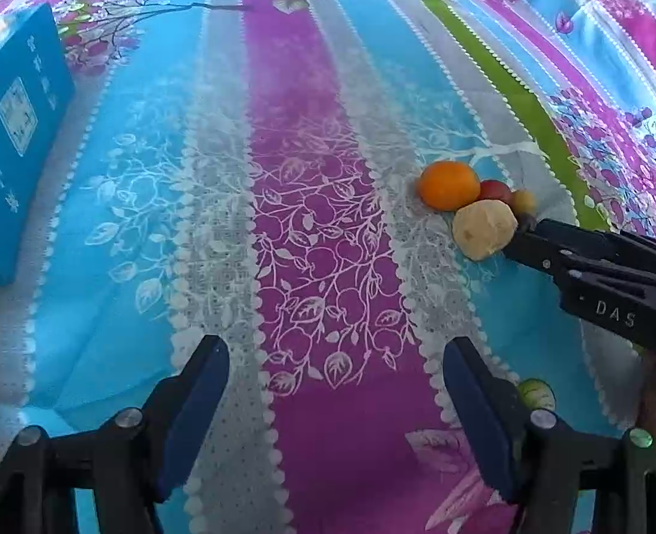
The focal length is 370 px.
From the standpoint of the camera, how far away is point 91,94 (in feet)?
0.687

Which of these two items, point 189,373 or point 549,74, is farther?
point 549,74

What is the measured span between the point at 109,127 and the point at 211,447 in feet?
0.654

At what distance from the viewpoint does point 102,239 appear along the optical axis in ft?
0.523

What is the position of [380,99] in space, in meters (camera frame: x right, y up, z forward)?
(0.041, 0.130, 0.264)

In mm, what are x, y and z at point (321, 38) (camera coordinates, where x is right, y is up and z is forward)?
(-6, 213, 297)

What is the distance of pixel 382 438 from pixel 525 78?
1.353ft

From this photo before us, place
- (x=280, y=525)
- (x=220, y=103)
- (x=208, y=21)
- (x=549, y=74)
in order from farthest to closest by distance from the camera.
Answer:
(x=549, y=74) > (x=208, y=21) > (x=220, y=103) > (x=280, y=525)

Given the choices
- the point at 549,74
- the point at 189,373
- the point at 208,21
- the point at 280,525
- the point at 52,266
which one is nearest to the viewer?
the point at 189,373

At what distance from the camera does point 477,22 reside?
1.349ft

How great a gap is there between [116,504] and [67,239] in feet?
0.503

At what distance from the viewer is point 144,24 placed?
0.873 feet

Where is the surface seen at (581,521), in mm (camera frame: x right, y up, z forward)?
(135, -139, 126)

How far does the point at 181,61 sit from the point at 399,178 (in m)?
0.195

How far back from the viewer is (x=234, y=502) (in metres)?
0.119

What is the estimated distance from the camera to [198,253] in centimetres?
17.0

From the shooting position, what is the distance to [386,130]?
0.246 metres

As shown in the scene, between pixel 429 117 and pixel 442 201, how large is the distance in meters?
0.098

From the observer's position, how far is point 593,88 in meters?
0.404

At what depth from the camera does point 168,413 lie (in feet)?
0.253

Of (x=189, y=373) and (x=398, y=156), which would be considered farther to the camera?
(x=398, y=156)

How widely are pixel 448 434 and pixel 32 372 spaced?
18.7 centimetres

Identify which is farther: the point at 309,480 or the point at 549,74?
the point at 549,74
